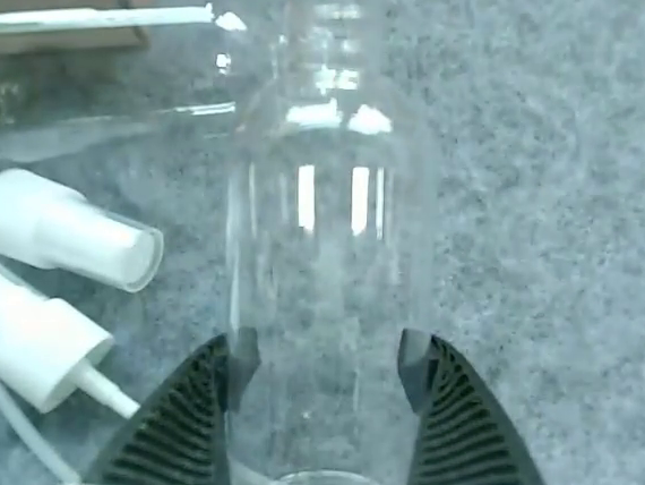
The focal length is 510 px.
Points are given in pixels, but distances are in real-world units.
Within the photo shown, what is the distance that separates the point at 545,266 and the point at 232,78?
109 mm

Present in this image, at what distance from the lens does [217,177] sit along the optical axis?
15.0 cm

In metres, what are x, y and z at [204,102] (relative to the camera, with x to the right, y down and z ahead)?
(-0.036, -0.042, 0.156)

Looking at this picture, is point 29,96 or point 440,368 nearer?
point 440,368

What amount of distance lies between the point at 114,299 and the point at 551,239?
12.5cm

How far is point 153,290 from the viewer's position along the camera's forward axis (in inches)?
5.57

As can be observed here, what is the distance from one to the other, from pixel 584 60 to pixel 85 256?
0.161 m

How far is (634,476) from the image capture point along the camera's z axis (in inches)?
5.23

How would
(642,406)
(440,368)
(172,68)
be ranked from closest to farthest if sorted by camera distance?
(440,368) → (642,406) → (172,68)

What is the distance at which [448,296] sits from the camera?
0.143 metres

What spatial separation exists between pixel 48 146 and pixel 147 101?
0.031 meters

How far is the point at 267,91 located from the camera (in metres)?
0.156

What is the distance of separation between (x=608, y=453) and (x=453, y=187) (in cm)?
8.4

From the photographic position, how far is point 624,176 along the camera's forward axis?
0.155 meters

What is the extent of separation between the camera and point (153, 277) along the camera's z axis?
0.142 metres

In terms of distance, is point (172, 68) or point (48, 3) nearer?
point (48, 3)

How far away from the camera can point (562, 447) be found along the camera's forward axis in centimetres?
13.4

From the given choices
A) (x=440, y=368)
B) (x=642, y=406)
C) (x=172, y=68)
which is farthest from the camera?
(x=172, y=68)

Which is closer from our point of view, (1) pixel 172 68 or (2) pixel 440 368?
(2) pixel 440 368

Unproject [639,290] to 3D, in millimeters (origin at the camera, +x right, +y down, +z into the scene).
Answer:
(93, 14, 146)

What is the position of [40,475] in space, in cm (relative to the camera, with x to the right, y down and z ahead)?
(-7.0, 5.8, 12.9)

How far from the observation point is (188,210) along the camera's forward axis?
147 mm
